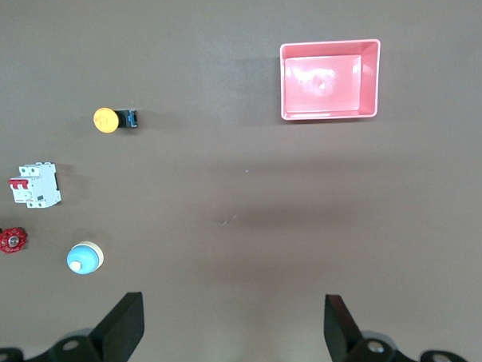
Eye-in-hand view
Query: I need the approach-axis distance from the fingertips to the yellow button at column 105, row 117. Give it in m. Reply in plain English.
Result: The along-axis distance from the fingertips to the yellow button at column 105, row 117 works out to 0.336 meters.
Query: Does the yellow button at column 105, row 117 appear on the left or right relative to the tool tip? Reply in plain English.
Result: In this image, the yellow button at column 105, row 117 sits on the gripper's left.
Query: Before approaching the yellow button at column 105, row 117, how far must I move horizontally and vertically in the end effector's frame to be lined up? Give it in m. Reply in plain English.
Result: Aligning the claw with the yellow button at column 105, row 117 in the tool frame takes 0.223 meters to the left and 0.136 meters up.
